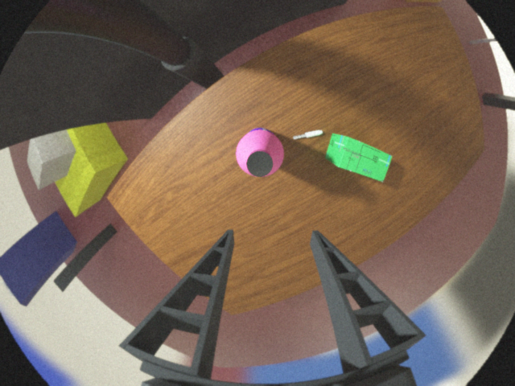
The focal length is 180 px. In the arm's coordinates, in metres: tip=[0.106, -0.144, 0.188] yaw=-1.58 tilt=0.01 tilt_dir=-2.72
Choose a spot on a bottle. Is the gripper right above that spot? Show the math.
Bottle: pixel (260, 158)
Spot straight below the gripper: (265, 159)
Gap right in the picture ≈ -0.011 m
Gap up in the picture ≈ 0.045 m
Picture right, in the arm's axes = (cos(yaw), sin(yaw)) = (cos(-1.58), sin(-1.58)) = (-0.009, -1.000)
Picture up, in the arm's axes = (-sin(yaw), cos(yaw)) = (1.000, -0.009)
Move = gap right × picture right + gap up × picture up = -0.011 × (-0.009, -1.000) + 0.045 × (1.000, -0.009) = (0.045, 0.011) m
Goal = tip + move = (0.106, -0.144) + (0.045, 0.011) = (0.151, -0.133) m
Distance to move = √(0.045² + 0.011²) = 0.046 m
Lined up (within 0.02 m)? 0.046 ≥ 0.02, so no
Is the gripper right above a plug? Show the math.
Plug: pixel (309, 134)
Spot straight below the gripper: (265, 159)
Gap right in the picture ≈ 0.095 m
Gap up in the picture ≈ 0.062 m
Picture right, in the arm's axes = (cos(yaw), sin(yaw)) = (cos(-1.58), sin(-1.58)) = (-0.009, -1.000)
Picture up, in the arm's axes = (-sin(yaw), cos(yaw)) = (1.000, -0.009)
Move = gap right × picture right + gap up × picture up = 0.095 × (-0.009, -1.000) + 0.062 × (1.000, -0.009) = (0.061, -0.096) m
Goal = tip + move = (0.106, -0.144) + (0.061, -0.096) = (0.167, -0.240) m
Distance to move = √(0.061² + (-0.096)²) = 0.114 m
Lined up (within 0.02 m)? 0.114 ≥ 0.02, so no
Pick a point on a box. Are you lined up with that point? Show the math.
Box: pixel (358, 157)
Spot straight below the gripper: (265, 159)
Gap right in the picture ≈ 0.184 m
Gap up in the picture ≈ 0.032 m
Picture right, in the arm's axes = (cos(yaw), sin(yaw)) = (cos(-1.58), sin(-1.58)) = (-0.009, -1.000)
Picture up, in the arm's axes = (-sin(yaw), cos(yaw)) = (1.000, -0.009)
Move = gap right × picture right + gap up × picture up = 0.184 × (-0.009, -1.000) + 0.032 × (1.000, -0.009) = (0.030, -0.184) m
Goal = tip + move = (0.106, -0.144) + (0.030, -0.184) = (0.136, -0.328) m
Distance to move = √(0.030² + (-0.184)²) = 0.186 m
Lined up (within 0.02 m)? 0.186 ≥ 0.02, so no
